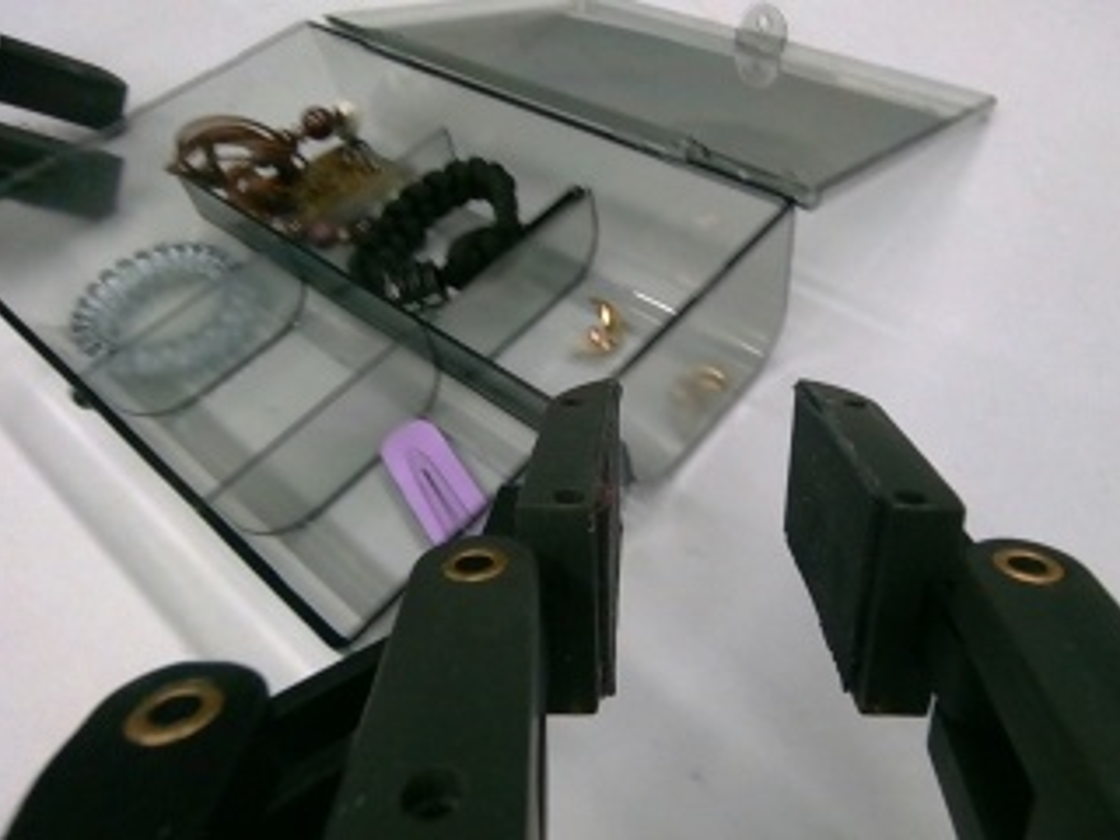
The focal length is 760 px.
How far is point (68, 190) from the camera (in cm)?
20.8
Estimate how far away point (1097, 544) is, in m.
0.155
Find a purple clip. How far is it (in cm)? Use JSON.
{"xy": [439, 491], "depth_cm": 17.3}
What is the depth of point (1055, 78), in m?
0.256
